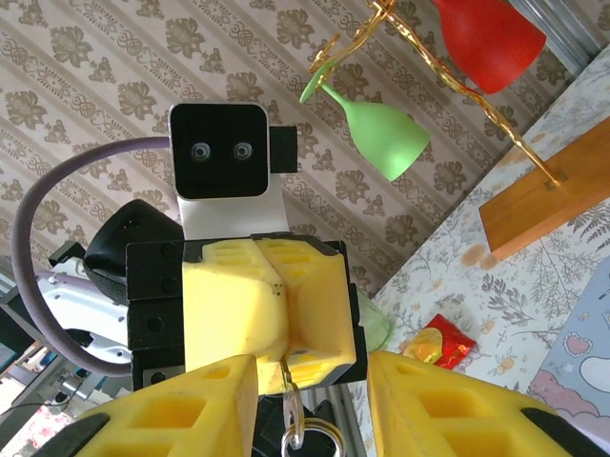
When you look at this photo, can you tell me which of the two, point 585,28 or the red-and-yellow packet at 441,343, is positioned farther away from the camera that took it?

Point 585,28 is more distant.

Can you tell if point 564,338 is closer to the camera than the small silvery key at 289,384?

nope

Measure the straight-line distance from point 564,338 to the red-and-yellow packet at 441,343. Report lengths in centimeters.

Somewhere around 19.2 centimeters.

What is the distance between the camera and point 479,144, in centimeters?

That's 73.0 centimeters.

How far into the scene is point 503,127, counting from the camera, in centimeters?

45.3 centimeters or so.

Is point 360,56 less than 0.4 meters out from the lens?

nope

